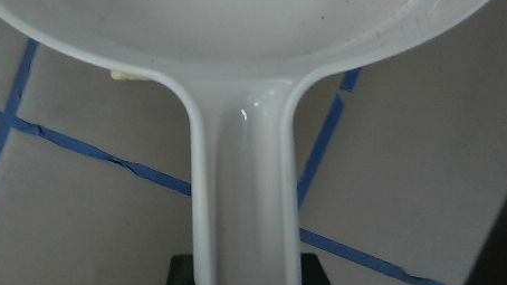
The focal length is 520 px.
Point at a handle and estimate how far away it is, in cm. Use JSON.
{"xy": [245, 230], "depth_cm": 14.7}
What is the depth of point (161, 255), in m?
0.42
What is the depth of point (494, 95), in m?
0.40
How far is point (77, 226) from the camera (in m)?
0.42
